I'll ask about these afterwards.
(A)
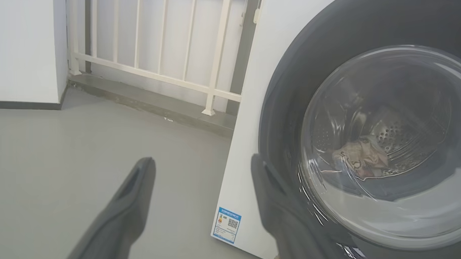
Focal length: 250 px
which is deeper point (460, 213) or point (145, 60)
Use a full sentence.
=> Measured from the camera, the farther of point (460, 213) and point (145, 60) is point (145, 60).
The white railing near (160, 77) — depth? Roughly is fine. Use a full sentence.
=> From the viewpoint of this photo, the white railing near (160, 77) is 62 inches away.
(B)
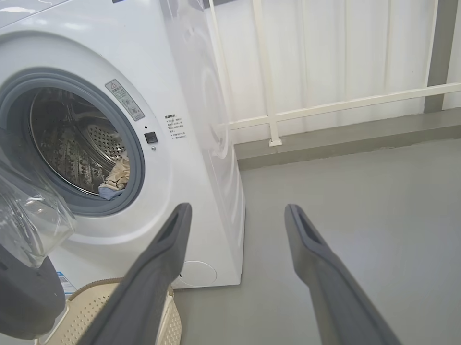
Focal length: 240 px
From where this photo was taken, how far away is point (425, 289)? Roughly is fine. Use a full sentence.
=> In this image, the depth of point (425, 289) is roughly 21 inches.
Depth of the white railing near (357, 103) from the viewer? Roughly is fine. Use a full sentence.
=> Relative to the camera, the white railing near (357, 103) sits at a depth of 51 inches.
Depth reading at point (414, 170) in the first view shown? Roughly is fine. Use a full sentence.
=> Point (414, 170) in the first view shown is at a depth of 21 inches.
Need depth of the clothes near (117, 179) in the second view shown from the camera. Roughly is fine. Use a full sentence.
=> The clothes near (117, 179) in the second view shown is at a depth of 25 inches.
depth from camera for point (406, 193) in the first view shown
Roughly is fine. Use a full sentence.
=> The distance from the camera to point (406, 193) in the first view shown is 22 inches.
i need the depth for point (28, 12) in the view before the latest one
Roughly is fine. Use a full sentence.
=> Measured from the camera, point (28, 12) in the view before the latest one is 46 inches away.
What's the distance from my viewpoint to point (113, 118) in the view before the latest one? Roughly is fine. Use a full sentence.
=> Relative to the camera, point (113, 118) in the view before the latest one sits at a depth of 57 inches.
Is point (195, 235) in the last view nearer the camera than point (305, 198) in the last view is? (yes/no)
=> yes
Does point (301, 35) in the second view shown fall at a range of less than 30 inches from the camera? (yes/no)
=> no
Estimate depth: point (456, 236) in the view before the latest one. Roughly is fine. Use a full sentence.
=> Point (456, 236) in the view before the latest one lies at roughly 20 inches from the camera.
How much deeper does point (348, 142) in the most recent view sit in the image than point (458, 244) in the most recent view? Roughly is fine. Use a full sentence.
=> The additional distance from the camera to point (348, 142) in the most recent view, beyond point (458, 244) in the most recent view, is 24 inches.
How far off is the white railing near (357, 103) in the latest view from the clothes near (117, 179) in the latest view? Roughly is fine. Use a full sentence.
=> Taking depth into account, the clothes near (117, 179) in the latest view and the white railing near (357, 103) in the latest view are 49 inches apart.
